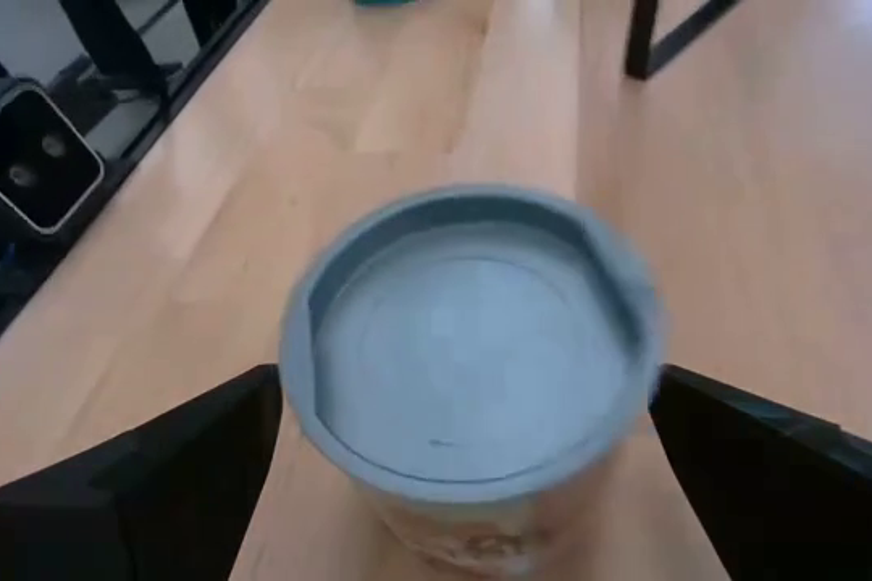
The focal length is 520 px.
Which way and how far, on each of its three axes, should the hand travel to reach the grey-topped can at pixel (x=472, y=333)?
2mm to the left, 18mm up, 14mm back.
